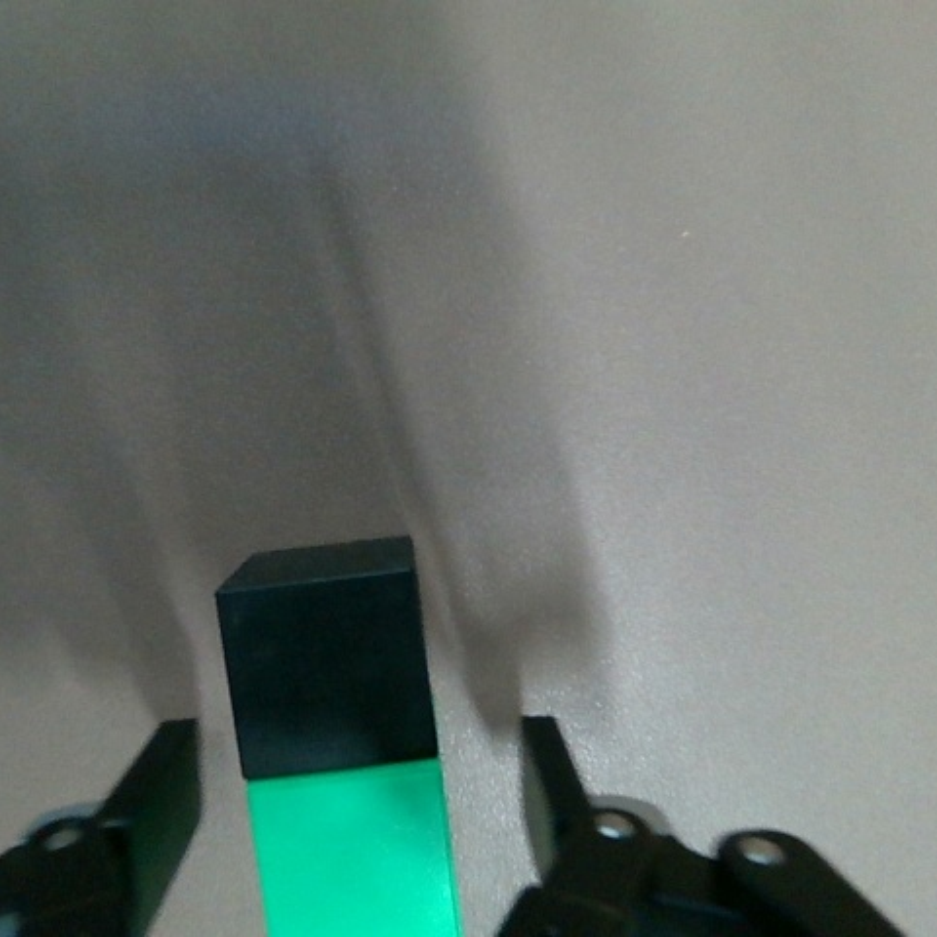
From the look of it, the joined green cube at (350, 850) is 12.0 cm from the camera.
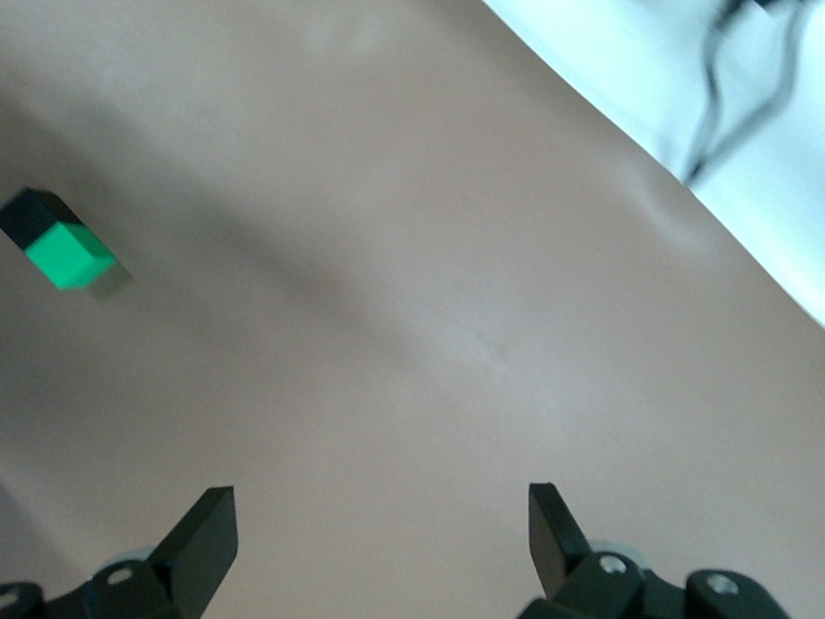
From the look of it, the green cube at (72, 254) is 35.8 cm from the camera.
